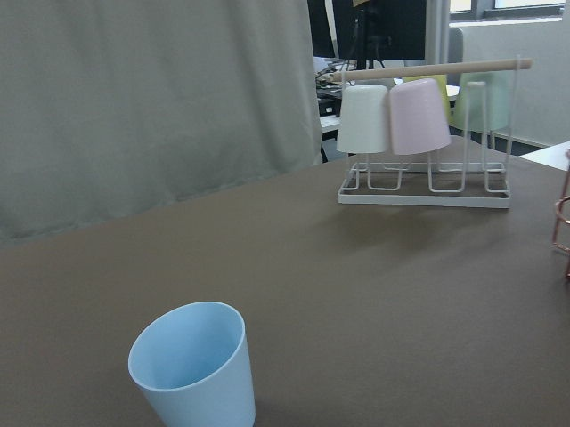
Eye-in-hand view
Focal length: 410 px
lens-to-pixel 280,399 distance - 29 centimetres
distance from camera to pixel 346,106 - 54 centimetres
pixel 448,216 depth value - 53 centimetres
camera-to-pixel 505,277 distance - 40 centimetres
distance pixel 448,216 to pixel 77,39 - 62 centimetres
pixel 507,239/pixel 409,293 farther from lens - pixel 507,239
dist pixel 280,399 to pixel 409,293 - 17 centimetres
